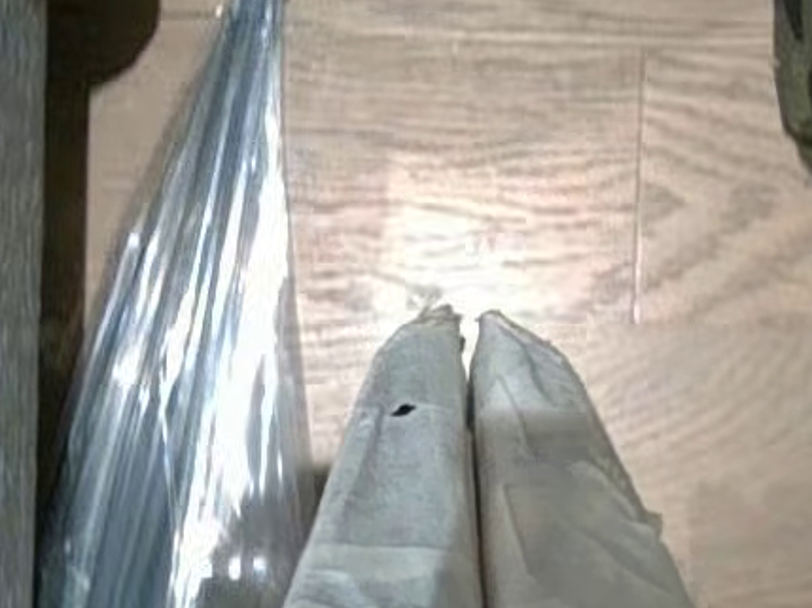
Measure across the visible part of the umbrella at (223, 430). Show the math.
True span ~ 10.7 cm
Endpoints: (73, 401), (308, 447)
Span in the image = sqrt((308 - 73)**2 + (447 - 401)**2) = 239 px
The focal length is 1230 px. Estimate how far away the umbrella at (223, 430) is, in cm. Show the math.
Depth = focal length * true span / span in the image = 1230 * 10.7 / 239 = 55.1 cm
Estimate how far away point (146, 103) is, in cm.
59.5
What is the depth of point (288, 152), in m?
0.594
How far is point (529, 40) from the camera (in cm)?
58.9
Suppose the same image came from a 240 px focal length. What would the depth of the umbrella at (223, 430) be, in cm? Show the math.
Depth = focal length * true span / span in the image = 240 * 10.7 / 239 = 10.7 cm
